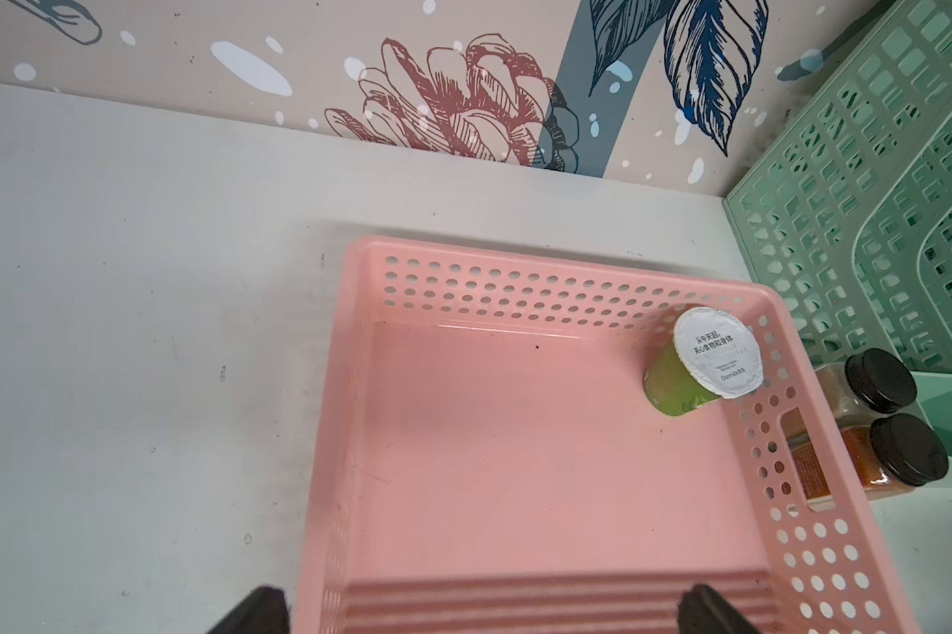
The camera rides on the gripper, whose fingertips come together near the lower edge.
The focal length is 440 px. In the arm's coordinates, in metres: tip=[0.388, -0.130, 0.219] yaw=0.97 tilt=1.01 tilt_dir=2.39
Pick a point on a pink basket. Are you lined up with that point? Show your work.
Pink basket: at (523, 513)
Going straight down, the gripper lands at: (409, 618)
Gap right in the picture ≈ 0.075 m
Gap up in the picture ≈ 0.061 m
Picture right, in the arm's axes = (cos(yaw), sin(yaw)) = (cos(0.97), sin(0.97)) = (0.565, 0.825)
Picture up, in the arm's axes = (-sin(yaw), cos(yaw)) = (-0.825, 0.565)
Move = gap right · picture right + gap up · picture up = 0.075 · (0.565, 0.825) + 0.061 · (-0.825, 0.565) = (-0.008, 0.096) m
Goal = tip + move = (0.388, -0.130) + (-0.008, 0.096) = (0.380, -0.034) m
Length of the move = √((-0.008)² + 0.096²) = 0.096 m
Lined up (within 0.02 m)? 0.096 ≥ 0.02, so no
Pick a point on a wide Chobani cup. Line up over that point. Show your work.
Wide Chobani cup: at (706, 366)
Going straight down, the gripper lands at: (409, 618)
Gap right in the picture ≈ 0.197 m
Gap up in the picture ≈ 0.148 m
Picture right, in the arm's axes = (cos(yaw), sin(yaw)) = (cos(0.97), sin(0.97)) = (0.565, 0.825)
Picture up, in the arm's axes = (-sin(yaw), cos(yaw)) = (-0.825, 0.565)
Move = gap right · picture right + gap up · picture up = 0.197 · (0.565, 0.825) + 0.148 · (-0.825, 0.565) = (-0.011, 0.246) m
Goal = tip + move = (0.388, -0.130) + (-0.011, 0.246) = (0.377, 0.116) m
Length of the move = √((-0.011)² + 0.246²) = 0.246 m
Already lined up (within 0.02 m)? 0.246 ≥ 0.02, so no
